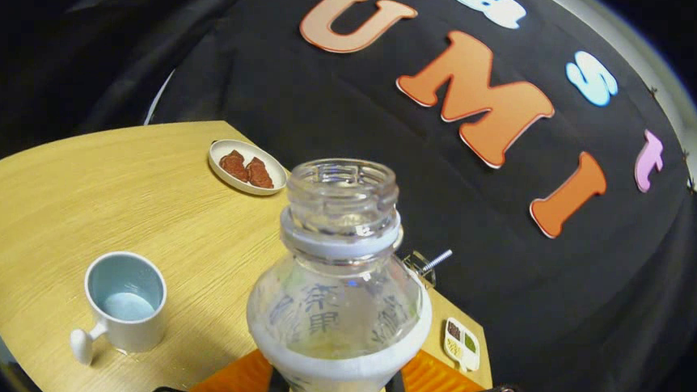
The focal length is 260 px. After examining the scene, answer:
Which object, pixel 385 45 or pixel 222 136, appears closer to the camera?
pixel 385 45

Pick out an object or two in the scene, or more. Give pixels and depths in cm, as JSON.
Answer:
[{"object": "cup", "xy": [124, 314], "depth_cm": 16.9}, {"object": "uncapped bottle", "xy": [335, 310], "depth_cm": 7.0}]

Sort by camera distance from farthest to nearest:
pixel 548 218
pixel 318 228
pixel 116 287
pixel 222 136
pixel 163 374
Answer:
pixel 222 136
pixel 548 218
pixel 116 287
pixel 163 374
pixel 318 228

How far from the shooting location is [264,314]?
0.075 metres

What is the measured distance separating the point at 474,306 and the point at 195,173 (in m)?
0.831

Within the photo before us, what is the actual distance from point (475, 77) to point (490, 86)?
0.140ft

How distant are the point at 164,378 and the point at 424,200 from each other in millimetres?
647

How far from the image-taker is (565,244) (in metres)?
0.560

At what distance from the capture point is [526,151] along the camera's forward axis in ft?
1.799

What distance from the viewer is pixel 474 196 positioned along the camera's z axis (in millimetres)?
609

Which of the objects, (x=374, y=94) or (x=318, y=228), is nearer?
(x=318, y=228)

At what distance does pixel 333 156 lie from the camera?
2.265 feet

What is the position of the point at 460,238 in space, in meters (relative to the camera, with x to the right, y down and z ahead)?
(0.293, 0.117, 0.639)

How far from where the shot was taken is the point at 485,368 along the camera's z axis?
1.549 feet

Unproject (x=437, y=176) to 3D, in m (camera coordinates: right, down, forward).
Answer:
(0.217, -0.059, 0.623)

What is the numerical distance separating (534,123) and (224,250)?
74.4 cm

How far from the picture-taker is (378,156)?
2.149ft

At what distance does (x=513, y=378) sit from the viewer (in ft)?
2.019
